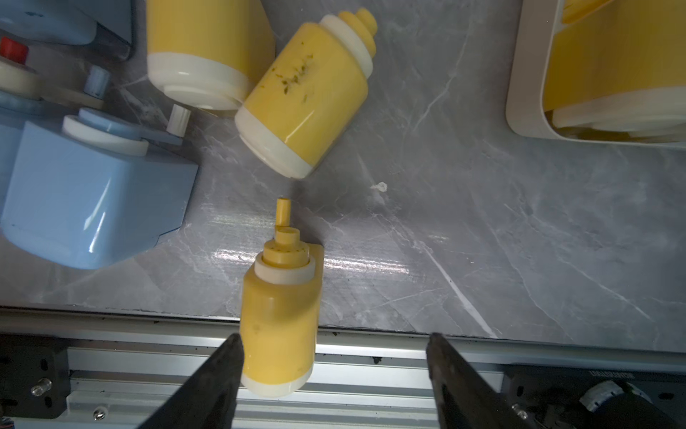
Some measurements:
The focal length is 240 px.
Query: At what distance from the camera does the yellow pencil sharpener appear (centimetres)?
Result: Somewhere near 12.6 cm.
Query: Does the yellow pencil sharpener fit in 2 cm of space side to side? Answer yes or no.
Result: no
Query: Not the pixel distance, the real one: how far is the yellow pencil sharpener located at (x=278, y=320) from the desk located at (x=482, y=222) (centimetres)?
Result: Around 18.5 cm.
